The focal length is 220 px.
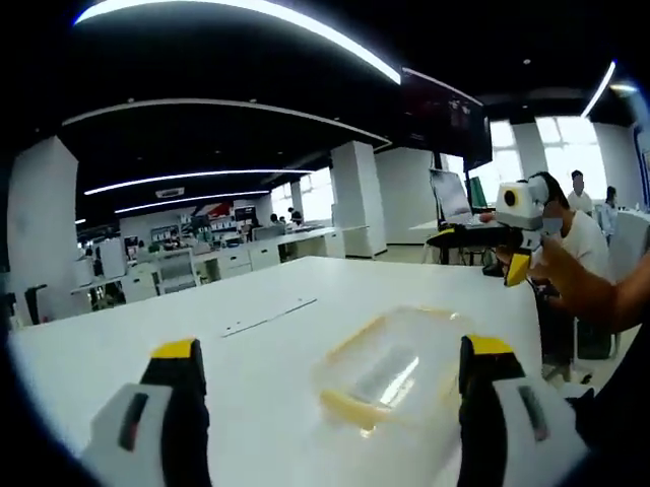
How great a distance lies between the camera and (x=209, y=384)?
0.26 m

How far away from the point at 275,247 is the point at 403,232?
337.8 centimetres

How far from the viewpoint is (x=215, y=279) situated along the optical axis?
2328 mm

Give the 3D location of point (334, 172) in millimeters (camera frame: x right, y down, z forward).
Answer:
(94, -1609, 4776)

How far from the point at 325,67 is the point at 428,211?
3.65 metres

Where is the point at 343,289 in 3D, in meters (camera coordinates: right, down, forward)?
(0.042, 0.149, 0.670)

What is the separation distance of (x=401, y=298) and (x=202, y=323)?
552mm

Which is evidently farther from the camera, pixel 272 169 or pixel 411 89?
pixel 272 169

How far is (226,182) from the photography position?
5.67 m

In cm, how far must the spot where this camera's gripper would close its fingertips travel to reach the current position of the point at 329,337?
30.7

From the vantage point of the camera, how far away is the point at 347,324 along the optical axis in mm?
443

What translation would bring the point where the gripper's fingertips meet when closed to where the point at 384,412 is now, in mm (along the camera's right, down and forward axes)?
(46, 86, 4)

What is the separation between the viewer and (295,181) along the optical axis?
19.609 feet

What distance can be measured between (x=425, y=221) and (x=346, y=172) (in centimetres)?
208.2

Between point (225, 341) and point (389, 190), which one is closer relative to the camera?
point (225, 341)

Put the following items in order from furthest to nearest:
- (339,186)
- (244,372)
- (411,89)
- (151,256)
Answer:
(339,186), (151,256), (411,89), (244,372)

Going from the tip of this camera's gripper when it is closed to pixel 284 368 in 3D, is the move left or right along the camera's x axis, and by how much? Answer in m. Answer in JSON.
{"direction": "left", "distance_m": 0.074}

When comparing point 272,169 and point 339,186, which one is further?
point 272,169

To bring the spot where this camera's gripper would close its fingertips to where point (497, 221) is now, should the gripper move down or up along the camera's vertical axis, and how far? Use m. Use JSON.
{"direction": "up", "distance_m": 0.083}

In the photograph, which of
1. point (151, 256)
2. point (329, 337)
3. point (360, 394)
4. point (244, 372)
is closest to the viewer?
point (360, 394)

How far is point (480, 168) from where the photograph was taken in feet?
11.66

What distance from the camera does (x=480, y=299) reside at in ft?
1.35

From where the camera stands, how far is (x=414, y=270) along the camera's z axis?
74.6 cm

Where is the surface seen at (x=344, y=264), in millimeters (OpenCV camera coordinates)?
(68, 104, 1025)

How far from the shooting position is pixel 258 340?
0.41m

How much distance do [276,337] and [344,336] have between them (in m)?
0.14

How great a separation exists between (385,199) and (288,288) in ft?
15.86
